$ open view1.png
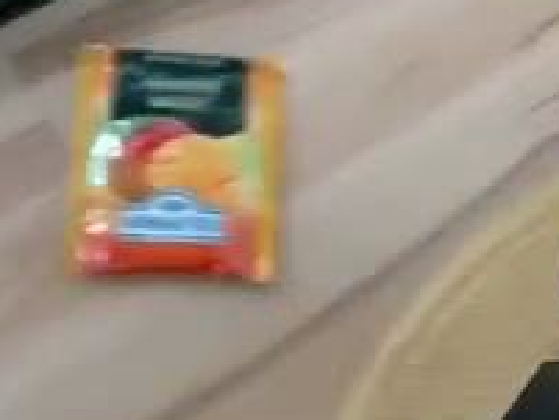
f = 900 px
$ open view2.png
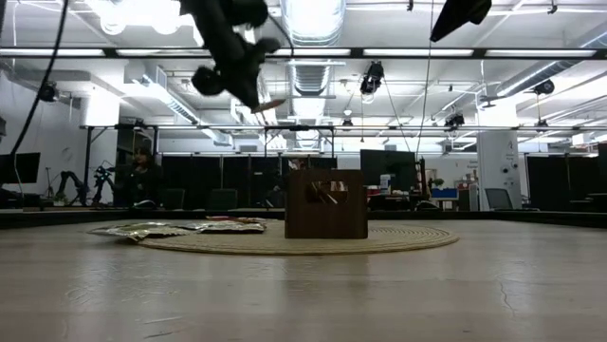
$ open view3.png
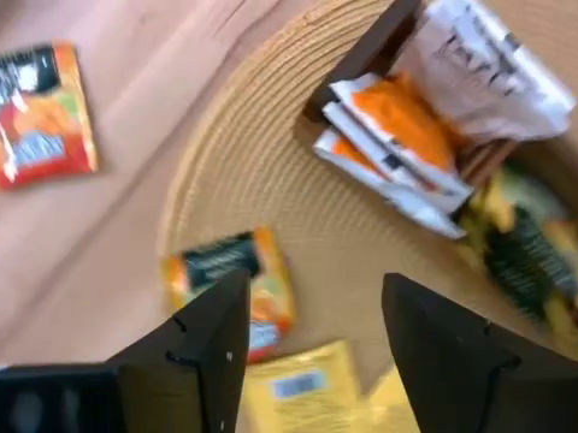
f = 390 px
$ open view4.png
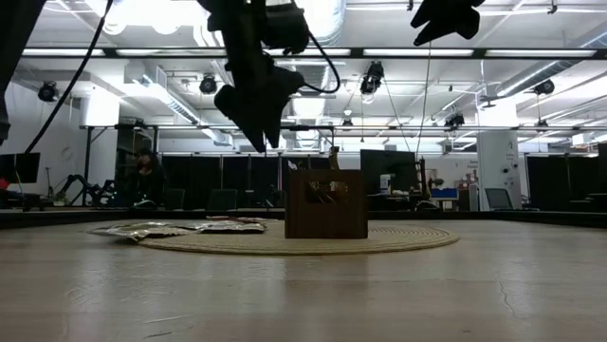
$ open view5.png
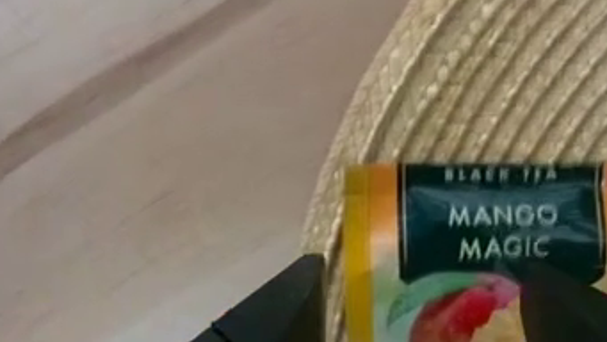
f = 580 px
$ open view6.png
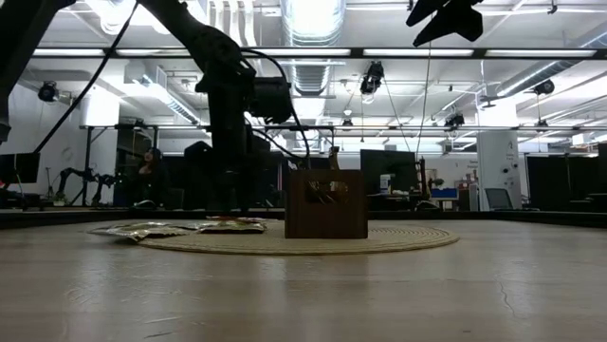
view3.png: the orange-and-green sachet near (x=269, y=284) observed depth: 22.2 cm
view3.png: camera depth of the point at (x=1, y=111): 22.0 cm
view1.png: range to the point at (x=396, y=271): 31.0 cm
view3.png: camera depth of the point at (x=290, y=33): 22.4 cm
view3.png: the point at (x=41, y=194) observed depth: 22.5 cm
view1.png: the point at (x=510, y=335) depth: 30.4 cm
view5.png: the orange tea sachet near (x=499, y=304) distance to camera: 11.5 cm
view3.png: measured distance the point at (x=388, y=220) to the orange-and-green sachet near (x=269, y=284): 7.9 cm
